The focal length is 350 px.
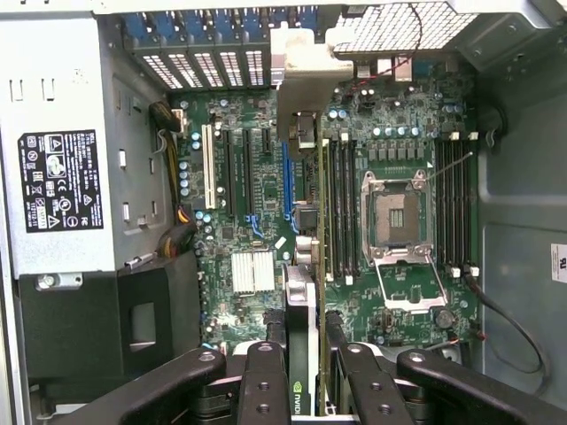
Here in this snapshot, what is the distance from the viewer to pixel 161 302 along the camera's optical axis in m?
0.256

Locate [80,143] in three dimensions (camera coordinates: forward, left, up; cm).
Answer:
(22.4, 13.1, 4.7)

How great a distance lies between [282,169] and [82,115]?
0.196 meters

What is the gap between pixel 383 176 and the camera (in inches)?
14.70

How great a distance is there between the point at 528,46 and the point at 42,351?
1.367 ft

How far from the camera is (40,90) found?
8.72 inches

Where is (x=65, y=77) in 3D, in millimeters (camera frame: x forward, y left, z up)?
(222, 140, 90)

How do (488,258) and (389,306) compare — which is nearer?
(389,306)

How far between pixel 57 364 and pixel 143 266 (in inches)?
3.27

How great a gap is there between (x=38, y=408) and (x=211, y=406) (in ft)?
0.760

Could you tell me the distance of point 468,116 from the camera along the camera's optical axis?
0.374 metres

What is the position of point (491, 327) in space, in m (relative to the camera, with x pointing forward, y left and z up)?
(0.367, -0.222, -0.117)

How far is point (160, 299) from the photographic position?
25.6cm

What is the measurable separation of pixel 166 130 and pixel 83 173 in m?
0.114

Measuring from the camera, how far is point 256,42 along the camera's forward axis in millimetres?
259

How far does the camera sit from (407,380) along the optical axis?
0.097 meters

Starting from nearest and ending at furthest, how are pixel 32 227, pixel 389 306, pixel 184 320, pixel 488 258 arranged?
pixel 32 227 → pixel 184 320 → pixel 389 306 → pixel 488 258

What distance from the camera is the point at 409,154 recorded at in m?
0.371

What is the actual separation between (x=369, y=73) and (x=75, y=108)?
271mm

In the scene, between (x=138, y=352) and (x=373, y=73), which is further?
(x=373, y=73)

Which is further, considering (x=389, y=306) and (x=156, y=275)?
(x=389, y=306)

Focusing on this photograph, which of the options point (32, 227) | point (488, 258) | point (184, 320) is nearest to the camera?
point (32, 227)

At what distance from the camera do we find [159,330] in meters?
0.254
